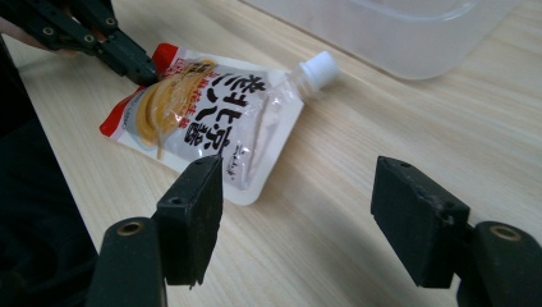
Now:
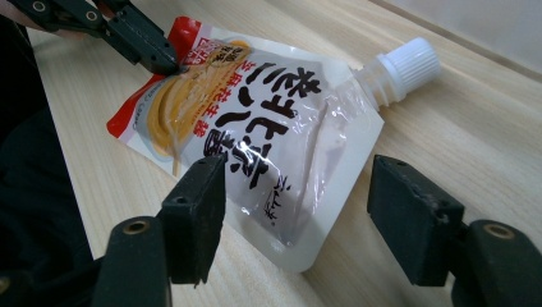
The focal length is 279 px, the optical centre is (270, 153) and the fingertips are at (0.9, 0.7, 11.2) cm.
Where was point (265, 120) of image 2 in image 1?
[227, 110]
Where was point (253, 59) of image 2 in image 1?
[218, 71]
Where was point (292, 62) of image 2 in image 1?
[246, 72]
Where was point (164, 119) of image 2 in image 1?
[150, 118]
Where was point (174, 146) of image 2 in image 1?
[159, 138]
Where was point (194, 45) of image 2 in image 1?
[172, 63]
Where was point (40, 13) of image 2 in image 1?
[48, 36]
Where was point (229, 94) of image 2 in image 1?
[200, 94]
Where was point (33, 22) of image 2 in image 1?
[39, 42]
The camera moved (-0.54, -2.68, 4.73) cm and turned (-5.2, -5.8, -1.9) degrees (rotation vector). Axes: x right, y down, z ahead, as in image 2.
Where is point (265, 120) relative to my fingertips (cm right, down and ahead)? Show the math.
Match in image 1: (227, 110)
Lens distortion: small
Corrected for the turn = (227, 110) rotated by (5.2, 5.8, 1.9) degrees = (257, 83)
Shift in y = 83 − 120 = -37 px
Pixels from centre = 83 − 153 = -70 px
Depth = (focal length × move down − pixels from centre × move ahead) ÷ shift = (279 × (-2.68) − (-70) × 4.73) ÷ (-37) = (-747.72 − (-331.1)) ÷ (-37) = -416.62 ÷ (-37) = 11.3 cm
Right of the camera = (x − centre x) × depth ÷ focal length = (265 − 270) × 11.3 ÷ 279 = -0.2 cm
Down from the camera = (y − centre y) × depth ÷ focal length = (120 − 153) × 11.3 ÷ 279 = -1.3 cm
From the fingertips = (right, down, depth) − fingertips = (-0.2, -1.3, 11.3) − (0.9, 0.7, 11.2) = (-1.1, -2.0, 0.1) cm
Between the fingers? no
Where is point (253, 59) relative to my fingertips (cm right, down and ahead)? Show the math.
Match in image 1: (218, 71)
Lens distortion: small, but the point shifts too little to triangulate reliably
Estimated depth ≈ 14.1 cm
Right of the camera = (x − centre x) × depth ÷ focal length = (253 − 270) × 14.1 ÷ 279 = -0.9 cm
Down from the camera = (y − centre y) × depth ÷ focal length = (59 − 153) × 14.1 ÷ 279 = -4.8 cm
From the fingertips = (right, down, depth) − fingertips = (-0.9, -4.8, 14.1) − (0.9, 0.7, 11.2) = (-1.8, -5.5, 2.9) cm
Between the fingers? no
